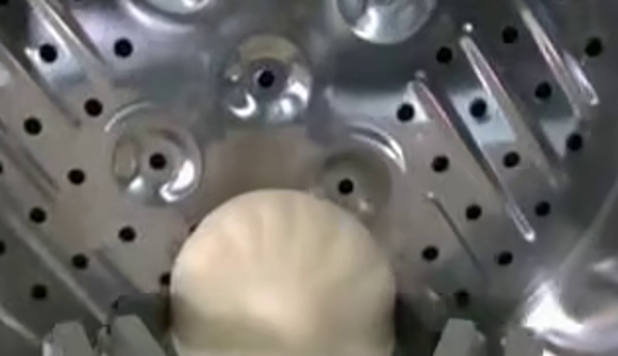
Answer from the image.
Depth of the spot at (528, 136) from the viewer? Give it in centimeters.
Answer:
24.8 cm from the camera.
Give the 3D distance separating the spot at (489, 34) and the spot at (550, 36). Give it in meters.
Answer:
It comes to 0.022 m.
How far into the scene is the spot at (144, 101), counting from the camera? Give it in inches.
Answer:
The camera is 9.1 in from the spot at (144, 101).
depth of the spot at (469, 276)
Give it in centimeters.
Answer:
26.4 cm.
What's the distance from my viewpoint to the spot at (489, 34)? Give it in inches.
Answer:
Roughly 9.2 in.
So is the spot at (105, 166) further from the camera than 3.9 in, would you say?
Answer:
yes
